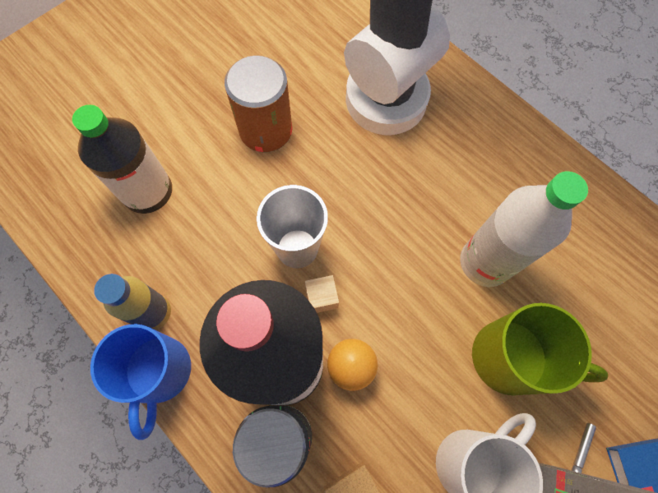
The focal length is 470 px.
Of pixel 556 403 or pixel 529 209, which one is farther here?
pixel 556 403

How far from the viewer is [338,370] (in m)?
0.507

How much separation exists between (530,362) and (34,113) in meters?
0.737

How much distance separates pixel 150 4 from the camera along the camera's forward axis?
0.728 m

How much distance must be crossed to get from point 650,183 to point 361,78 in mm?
1364

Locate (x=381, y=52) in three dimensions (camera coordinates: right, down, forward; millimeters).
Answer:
(58, -216, 526)

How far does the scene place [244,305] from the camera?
26.5 cm

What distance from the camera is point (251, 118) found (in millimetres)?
569

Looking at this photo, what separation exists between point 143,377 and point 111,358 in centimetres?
5.4

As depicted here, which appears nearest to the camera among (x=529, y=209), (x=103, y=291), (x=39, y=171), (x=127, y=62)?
(x=529, y=209)

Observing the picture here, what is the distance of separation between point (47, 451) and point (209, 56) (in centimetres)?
114.2

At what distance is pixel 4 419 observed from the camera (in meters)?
1.272

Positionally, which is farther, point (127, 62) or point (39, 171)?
point (127, 62)

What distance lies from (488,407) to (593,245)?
254 mm

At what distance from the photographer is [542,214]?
0.423 metres

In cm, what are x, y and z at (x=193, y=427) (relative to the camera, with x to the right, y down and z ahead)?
(-15.3, 20.5, 53.4)

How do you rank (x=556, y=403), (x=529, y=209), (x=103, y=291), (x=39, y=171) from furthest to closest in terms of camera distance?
(x=39, y=171), (x=556, y=403), (x=103, y=291), (x=529, y=209)

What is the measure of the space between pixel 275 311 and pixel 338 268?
0.305 m

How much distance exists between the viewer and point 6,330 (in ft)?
4.421

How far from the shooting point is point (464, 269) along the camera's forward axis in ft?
1.940

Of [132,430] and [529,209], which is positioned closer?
[529,209]

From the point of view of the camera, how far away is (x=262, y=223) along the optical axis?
515 millimetres

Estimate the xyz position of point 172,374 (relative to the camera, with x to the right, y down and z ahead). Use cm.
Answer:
(-16.2, 13.3, 48.9)
